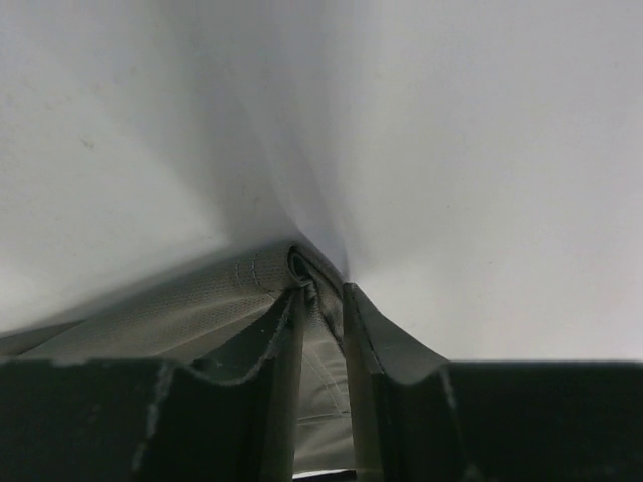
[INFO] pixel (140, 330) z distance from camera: 5.9 in
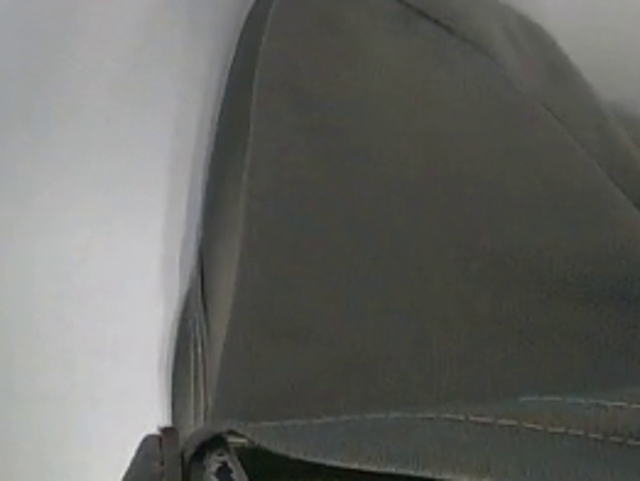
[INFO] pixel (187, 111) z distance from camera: 10.4 in
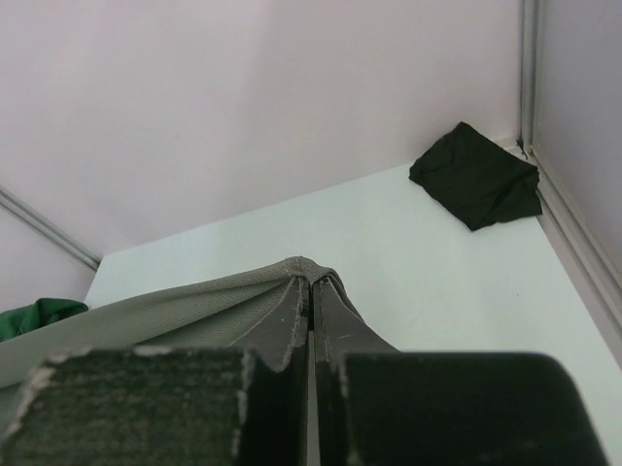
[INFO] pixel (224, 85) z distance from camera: 28.5 in
